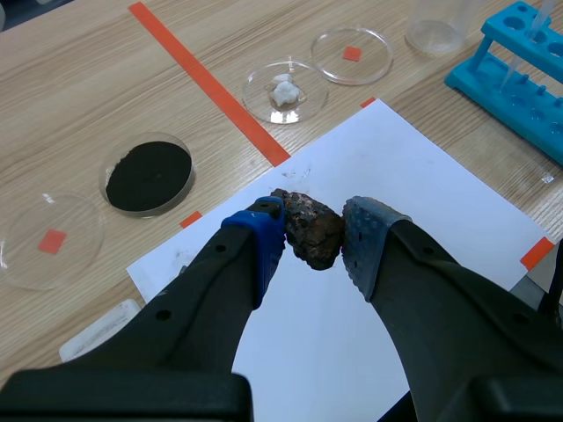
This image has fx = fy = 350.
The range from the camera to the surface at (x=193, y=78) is 38.6 centimeters.
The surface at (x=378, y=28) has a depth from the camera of 41.4 centimeters.
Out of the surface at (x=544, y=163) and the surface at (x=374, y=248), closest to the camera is the surface at (x=374, y=248).
